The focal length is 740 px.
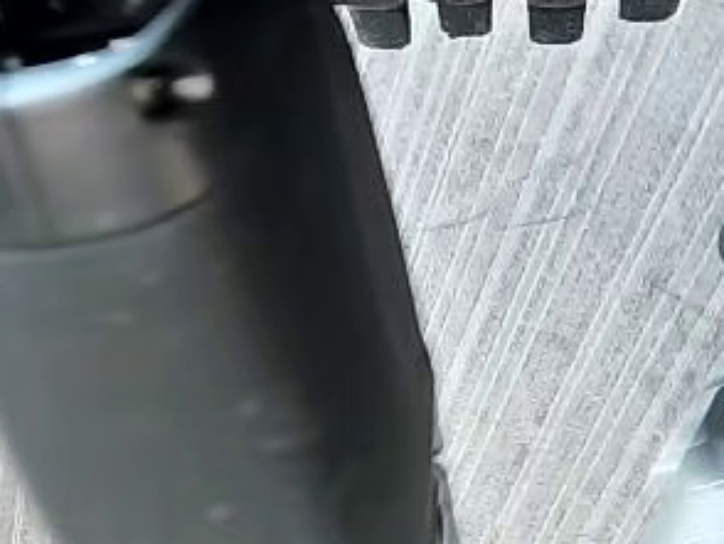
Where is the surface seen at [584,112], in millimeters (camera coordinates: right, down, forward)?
(204, -146, 657)

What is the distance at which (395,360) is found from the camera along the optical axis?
0.214 ft

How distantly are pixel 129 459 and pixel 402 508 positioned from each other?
24mm

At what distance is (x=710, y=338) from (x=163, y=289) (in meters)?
0.728

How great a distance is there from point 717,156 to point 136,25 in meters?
0.659

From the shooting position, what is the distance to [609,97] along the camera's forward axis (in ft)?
2.105

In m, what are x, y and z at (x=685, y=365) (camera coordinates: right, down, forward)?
(0.319, 0.096, 0.712)

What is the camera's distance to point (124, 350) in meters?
0.054

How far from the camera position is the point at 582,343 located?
75.5 cm

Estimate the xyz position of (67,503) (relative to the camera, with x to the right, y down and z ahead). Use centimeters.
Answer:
(-2.1, 1.6, 6.2)

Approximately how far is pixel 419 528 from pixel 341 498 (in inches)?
0.51

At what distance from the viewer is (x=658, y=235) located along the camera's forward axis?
672 mm

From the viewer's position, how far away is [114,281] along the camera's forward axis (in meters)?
0.052

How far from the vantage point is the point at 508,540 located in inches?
35.37

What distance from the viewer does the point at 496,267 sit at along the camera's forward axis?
764mm

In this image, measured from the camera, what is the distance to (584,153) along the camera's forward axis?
0.674m
